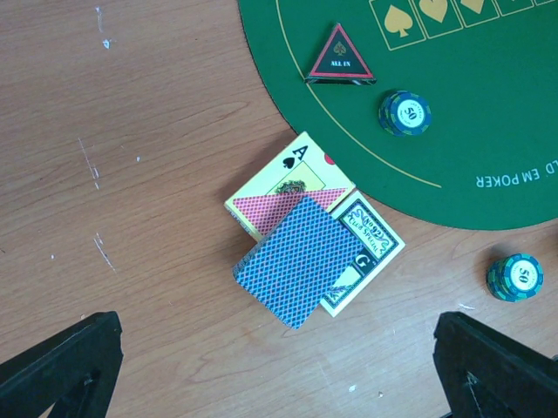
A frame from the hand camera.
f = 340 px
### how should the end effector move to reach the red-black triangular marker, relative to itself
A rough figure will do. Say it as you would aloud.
right six centimetres, up six centimetres, forward twenty-seven centimetres

